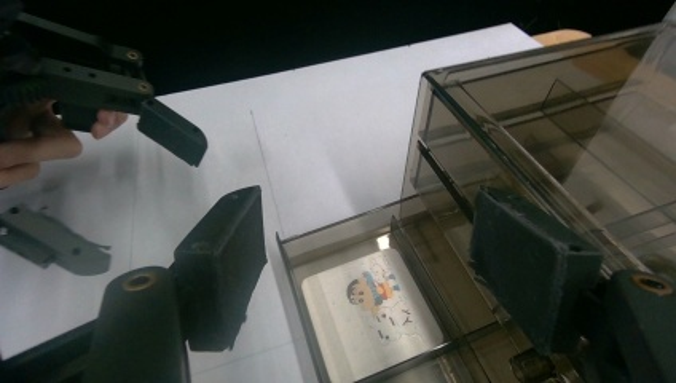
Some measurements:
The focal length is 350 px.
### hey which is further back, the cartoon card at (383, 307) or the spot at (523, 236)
The cartoon card at (383, 307).

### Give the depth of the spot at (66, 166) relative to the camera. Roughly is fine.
Around 263mm.

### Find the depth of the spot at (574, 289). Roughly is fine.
Around 65mm.

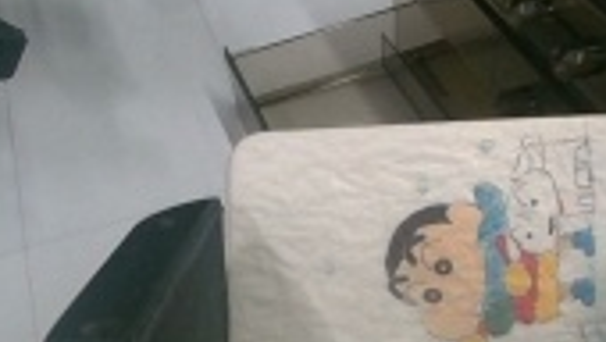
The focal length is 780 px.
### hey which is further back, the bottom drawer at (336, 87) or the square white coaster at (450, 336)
The bottom drawer.

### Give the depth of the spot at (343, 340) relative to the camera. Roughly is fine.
Around 96mm.

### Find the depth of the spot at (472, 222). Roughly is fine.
Around 97mm.

